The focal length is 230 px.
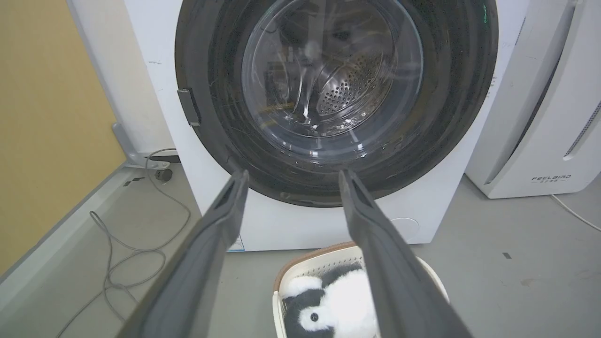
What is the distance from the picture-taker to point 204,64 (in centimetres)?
34.4

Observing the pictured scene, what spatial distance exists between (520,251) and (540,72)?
495 mm

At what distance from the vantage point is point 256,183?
45.9 cm

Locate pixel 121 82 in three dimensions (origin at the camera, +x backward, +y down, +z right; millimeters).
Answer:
(-877, -321, -692)

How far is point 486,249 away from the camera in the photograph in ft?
2.089

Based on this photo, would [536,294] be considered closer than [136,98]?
Yes

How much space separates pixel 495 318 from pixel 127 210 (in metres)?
1.181

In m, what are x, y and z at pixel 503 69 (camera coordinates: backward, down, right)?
(-0.368, -0.159, 0.346)

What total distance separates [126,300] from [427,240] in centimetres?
82.2

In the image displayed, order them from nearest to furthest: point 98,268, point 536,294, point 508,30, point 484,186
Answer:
1. point 508,30
2. point 536,294
3. point 98,268
4. point 484,186

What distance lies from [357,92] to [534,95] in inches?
21.96

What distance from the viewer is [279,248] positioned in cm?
63.3

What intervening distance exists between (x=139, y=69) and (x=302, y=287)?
94.9cm

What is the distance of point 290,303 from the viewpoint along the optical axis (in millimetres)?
440

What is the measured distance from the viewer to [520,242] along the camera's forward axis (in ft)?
2.111

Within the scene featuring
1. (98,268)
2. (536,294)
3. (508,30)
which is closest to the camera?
(508,30)

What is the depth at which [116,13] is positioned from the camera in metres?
0.741

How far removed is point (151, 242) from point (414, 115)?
83.0 cm

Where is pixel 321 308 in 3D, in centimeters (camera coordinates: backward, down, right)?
(-41.7, 26.7, 4.4)

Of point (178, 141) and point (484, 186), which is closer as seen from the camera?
point (178, 141)

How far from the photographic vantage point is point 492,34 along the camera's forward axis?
30.2cm

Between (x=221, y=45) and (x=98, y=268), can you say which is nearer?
(x=221, y=45)

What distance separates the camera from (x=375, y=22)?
0.355 metres
